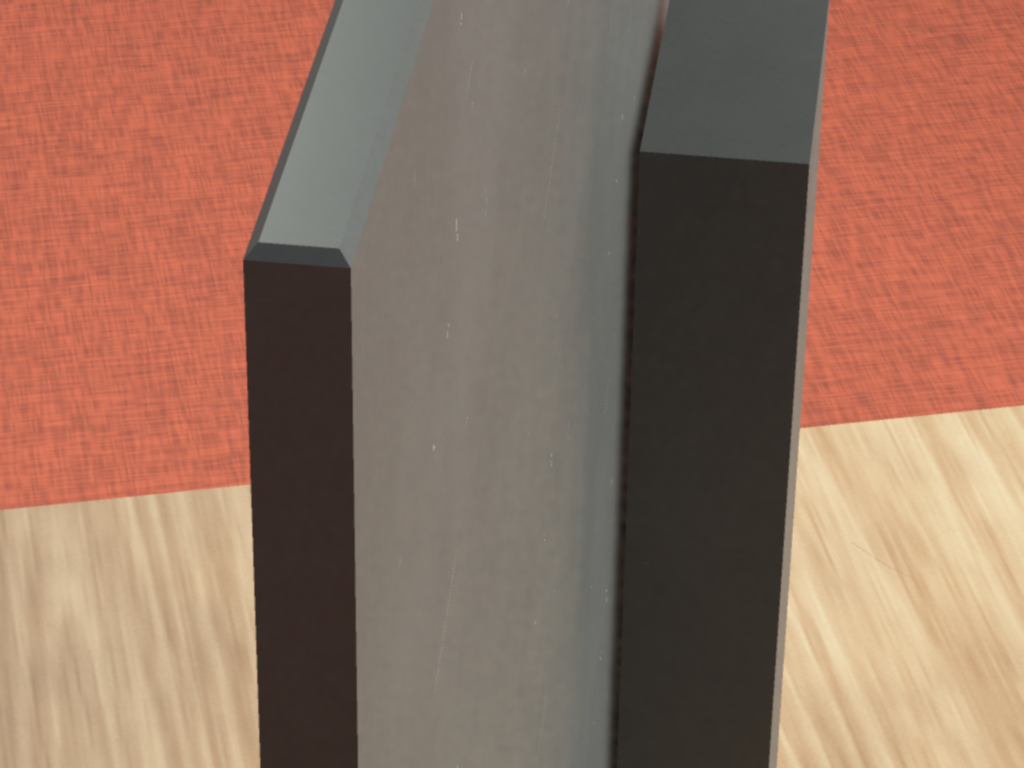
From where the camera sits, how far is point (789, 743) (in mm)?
863

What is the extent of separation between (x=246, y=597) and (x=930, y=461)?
186 millimetres

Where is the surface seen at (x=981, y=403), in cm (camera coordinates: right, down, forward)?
(26.7, 1.1, 208.0)

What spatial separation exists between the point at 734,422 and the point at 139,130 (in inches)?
70.41

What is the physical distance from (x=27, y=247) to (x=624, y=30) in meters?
1.724

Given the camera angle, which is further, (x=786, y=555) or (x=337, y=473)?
(x=786, y=555)

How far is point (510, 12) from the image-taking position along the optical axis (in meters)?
0.360

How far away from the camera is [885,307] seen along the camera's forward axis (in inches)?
85.13

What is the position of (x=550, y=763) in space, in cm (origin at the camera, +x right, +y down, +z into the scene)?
(0.5, 5.0, 48.5)

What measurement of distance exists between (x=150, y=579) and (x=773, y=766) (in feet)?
1.001

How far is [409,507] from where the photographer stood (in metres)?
0.312

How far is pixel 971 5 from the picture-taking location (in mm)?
2476

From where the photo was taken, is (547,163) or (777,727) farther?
(777,727)

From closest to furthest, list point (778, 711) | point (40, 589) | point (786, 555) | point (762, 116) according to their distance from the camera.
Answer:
1. point (762, 116)
2. point (786, 555)
3. point (778, 711)
4. point (40, 589)

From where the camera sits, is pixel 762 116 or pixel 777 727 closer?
pixel 762 116

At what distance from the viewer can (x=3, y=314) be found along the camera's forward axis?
2144mm

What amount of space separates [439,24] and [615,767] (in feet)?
1.097

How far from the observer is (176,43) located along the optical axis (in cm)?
241.8

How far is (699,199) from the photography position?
1.778 feet

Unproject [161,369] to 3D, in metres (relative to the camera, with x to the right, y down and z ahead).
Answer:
(-0.201, -0.008, 2.099)

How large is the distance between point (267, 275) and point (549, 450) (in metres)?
0.179

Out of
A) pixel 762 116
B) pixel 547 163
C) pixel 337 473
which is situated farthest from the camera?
pixel 762 116

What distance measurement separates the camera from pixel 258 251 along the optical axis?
10.51 inches
